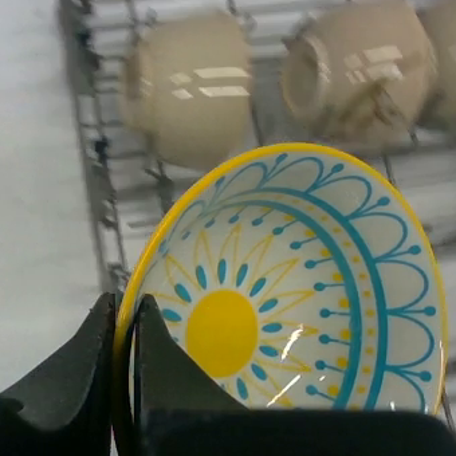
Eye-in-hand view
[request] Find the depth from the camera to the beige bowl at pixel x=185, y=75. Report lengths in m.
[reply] The estimated depth of the beige bowl at pixel x=185, y=75 from the camera is 0.340 meters.
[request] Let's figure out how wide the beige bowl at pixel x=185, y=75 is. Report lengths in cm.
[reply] The beige bowl at pixel x=185, y=75 measures 9.4 centimeters across.
